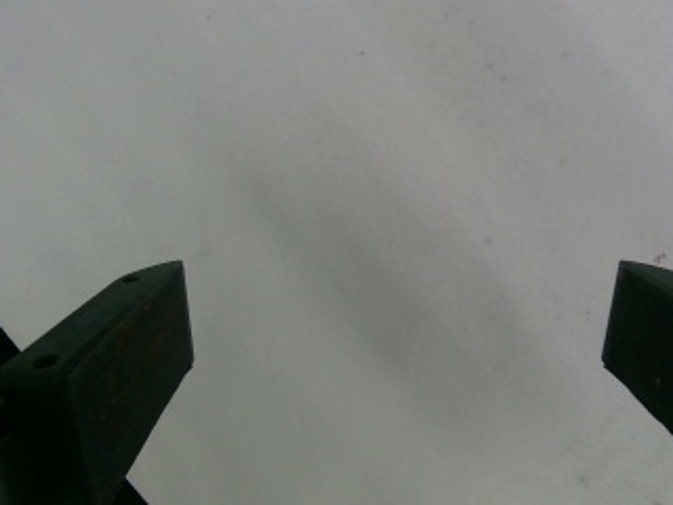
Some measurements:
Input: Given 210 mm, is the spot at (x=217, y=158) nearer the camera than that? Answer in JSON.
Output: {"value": true}
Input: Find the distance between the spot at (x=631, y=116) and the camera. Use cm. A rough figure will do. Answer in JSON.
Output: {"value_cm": 15}
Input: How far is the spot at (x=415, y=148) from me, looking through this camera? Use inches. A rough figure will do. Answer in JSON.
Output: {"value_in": 6}
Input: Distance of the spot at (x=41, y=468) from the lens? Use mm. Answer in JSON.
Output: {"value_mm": 60}
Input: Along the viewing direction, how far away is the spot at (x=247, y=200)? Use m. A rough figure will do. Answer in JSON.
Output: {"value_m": 0.16}
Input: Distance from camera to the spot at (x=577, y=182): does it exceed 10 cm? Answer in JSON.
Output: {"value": true}
